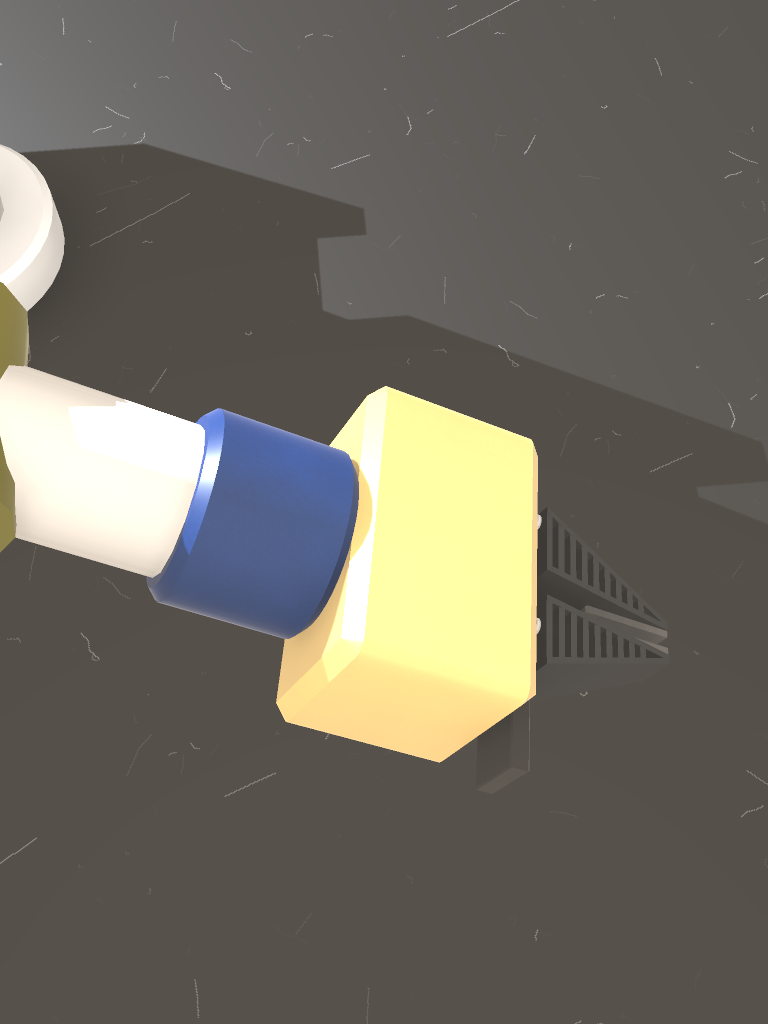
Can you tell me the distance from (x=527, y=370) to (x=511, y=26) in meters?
0.260

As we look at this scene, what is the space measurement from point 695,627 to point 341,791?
0.183 m

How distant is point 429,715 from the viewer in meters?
0.332

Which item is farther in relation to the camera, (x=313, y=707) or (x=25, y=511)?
(x=313, y=707)

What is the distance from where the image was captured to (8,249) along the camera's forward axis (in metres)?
0.660

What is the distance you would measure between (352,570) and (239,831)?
0.268 metres

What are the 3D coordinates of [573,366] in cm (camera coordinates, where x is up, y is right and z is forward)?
(7.7, 10.0, 66.3)

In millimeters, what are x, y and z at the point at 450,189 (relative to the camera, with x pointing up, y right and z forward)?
(186, 38, 722)

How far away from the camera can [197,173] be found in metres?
0.730

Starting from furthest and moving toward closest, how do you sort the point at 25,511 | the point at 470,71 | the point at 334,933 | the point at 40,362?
1. the point at 470,71
2. the point at 40,362
3. the point at 334,933
4. the point at 25,511

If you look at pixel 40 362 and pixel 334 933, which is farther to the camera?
pixel 40 362

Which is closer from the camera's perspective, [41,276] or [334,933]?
[334,933]

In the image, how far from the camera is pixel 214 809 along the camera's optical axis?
21.80 inches

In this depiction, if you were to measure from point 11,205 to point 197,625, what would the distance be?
0.847 feet

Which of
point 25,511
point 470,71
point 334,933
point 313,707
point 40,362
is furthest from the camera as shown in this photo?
point 470,71

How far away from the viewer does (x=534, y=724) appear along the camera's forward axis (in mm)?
571

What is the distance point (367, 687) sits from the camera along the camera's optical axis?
321 mm

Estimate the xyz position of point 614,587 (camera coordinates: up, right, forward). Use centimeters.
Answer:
(-2.2, 6.9, 37.3)

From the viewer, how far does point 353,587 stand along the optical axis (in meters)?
0.316

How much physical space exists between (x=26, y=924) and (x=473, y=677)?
308mm

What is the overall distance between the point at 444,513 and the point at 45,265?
1.357ft

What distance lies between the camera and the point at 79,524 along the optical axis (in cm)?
30.9

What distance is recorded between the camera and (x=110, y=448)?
0.308m
